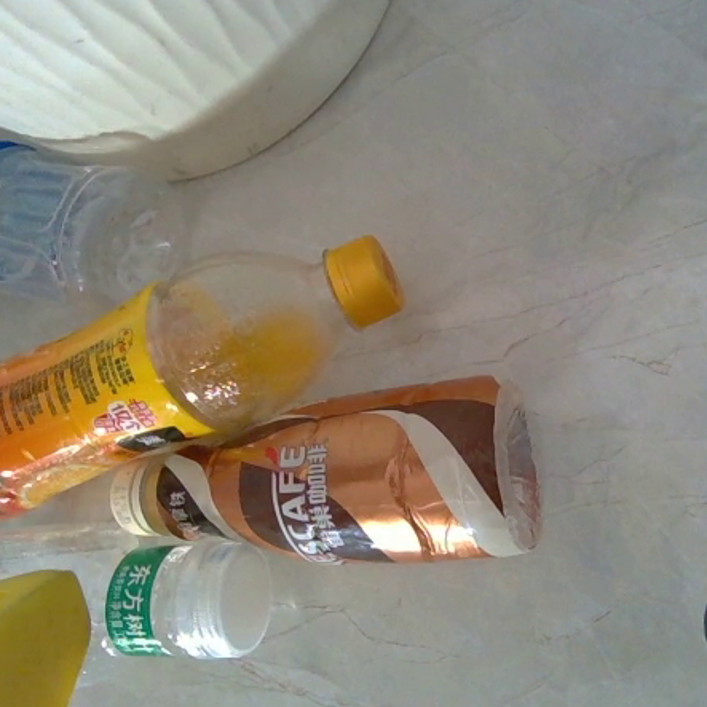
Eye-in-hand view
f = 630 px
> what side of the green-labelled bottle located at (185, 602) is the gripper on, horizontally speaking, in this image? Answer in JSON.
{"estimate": "right"}
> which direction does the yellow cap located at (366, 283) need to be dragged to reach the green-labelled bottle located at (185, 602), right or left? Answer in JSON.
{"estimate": "left"}
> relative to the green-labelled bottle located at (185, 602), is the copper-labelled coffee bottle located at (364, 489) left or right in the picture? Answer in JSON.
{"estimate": "right"}
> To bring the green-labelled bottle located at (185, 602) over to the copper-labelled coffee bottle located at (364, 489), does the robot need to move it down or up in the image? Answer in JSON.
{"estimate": "up"}
